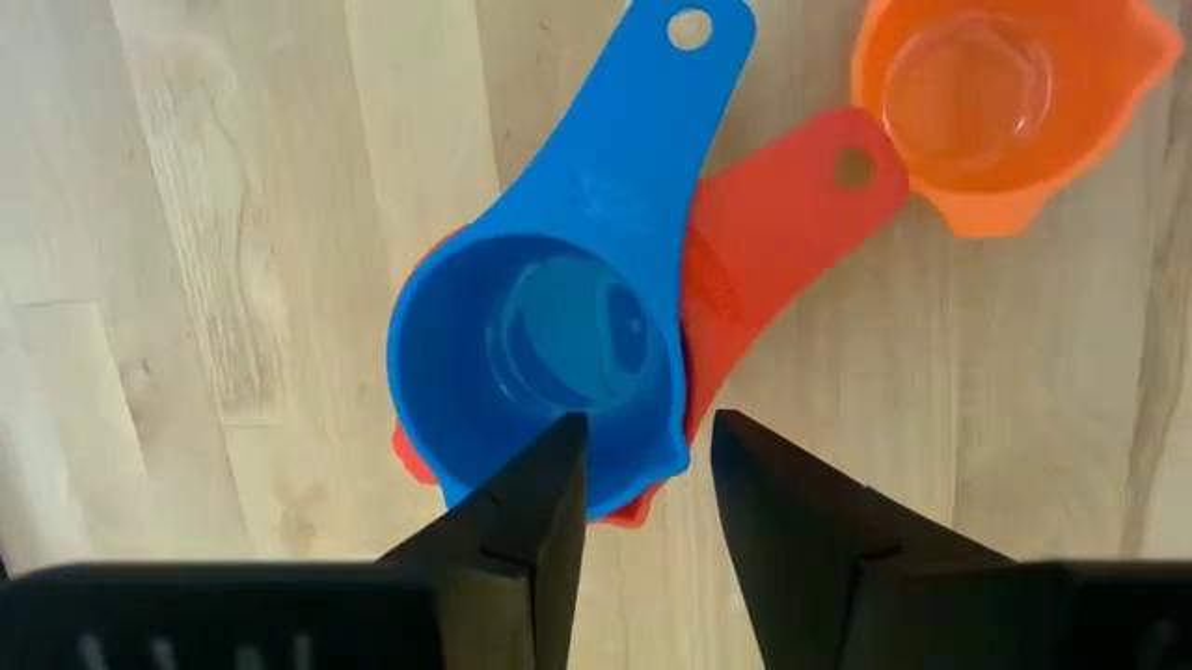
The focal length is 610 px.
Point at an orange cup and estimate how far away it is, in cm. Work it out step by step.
Location: (779, 216)
Edges: (693, 201), (796, 293)
Apparent size = √((796 - 693)² + (293 - 201)²) = 138 px
True size ≈ 3.1 cm
Depth = focal length × true size / apparent size = 610 × 3.1 / 138 = 13.7 cm
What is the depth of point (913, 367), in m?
0.18
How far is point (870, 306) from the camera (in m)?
0.18
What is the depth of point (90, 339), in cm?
25.7
